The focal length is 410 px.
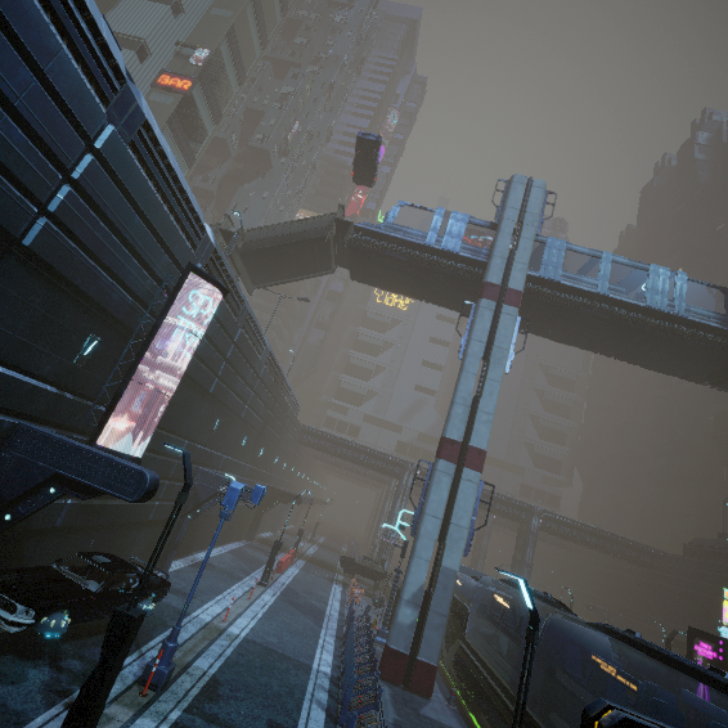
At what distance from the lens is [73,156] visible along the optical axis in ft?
28.1

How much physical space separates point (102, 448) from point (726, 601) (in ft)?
149

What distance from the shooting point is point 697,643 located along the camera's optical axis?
2140 cm

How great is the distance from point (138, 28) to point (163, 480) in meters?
37.3

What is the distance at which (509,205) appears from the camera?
24.6m

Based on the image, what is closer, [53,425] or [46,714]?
[46,714]

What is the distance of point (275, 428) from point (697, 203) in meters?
89.0

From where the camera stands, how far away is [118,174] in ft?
32.5

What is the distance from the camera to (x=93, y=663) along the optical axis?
10.6 metres

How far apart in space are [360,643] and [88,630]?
35.9 ft

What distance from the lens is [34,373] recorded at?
991 cm

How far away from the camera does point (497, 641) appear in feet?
65.5

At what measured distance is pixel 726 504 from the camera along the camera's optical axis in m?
42.0

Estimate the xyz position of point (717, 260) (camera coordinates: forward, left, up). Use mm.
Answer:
(73432, -60748, 18076)

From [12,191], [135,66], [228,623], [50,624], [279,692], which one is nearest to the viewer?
[12,191]

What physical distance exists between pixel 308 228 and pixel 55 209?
18342mm

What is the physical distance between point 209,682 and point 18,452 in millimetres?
8290

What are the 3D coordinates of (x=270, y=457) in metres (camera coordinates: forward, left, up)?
(37.10, 8.52, -8.34)

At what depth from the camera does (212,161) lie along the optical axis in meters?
53.8

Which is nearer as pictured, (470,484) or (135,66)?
(470,484)

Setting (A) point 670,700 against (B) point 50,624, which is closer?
(B) point 50,624

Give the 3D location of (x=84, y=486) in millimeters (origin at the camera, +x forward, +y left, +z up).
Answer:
(9194, 6396, -2783)

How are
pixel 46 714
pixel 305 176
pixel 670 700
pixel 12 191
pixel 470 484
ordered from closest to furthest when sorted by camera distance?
1. pixel 12 191
2. pixel 46 714
3. pixel 670 700
4. pixel 470 484
5. pixel 305 176
